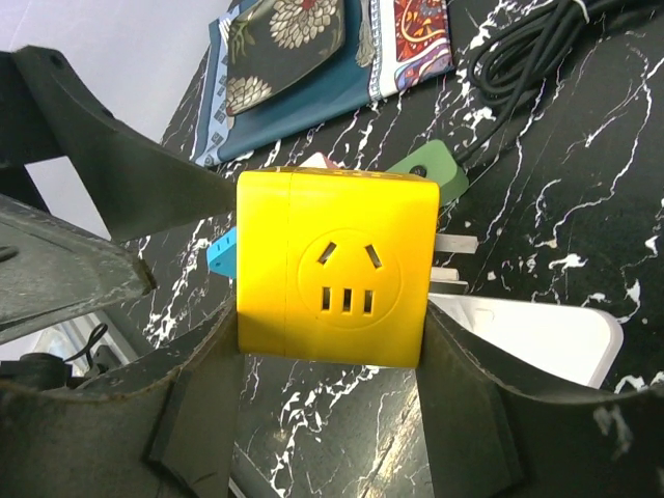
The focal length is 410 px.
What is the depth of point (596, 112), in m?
0.305
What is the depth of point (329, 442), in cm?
35.1
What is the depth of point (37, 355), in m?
0.449
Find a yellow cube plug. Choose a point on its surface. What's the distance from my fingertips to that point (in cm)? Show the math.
Where the fingertips would meet: at (331, 306), depth ≈ 14.9 cm
Yellow cube plug: at (335, 243), depth ≈ 11.7 cm
Forward = object depth - fingertip depth = 11.7 - 14.9 = -3.2 cm
Right of the fingertips ≈ 0.2 cm
Down from the fingertips ≈ -2.2 cm
Total distance = sqrt(forward^2 + right^2 + down^2) = sqrt((-3.2)^2 + 0.2^2 + (-2.2)^2) = 3.9 cm
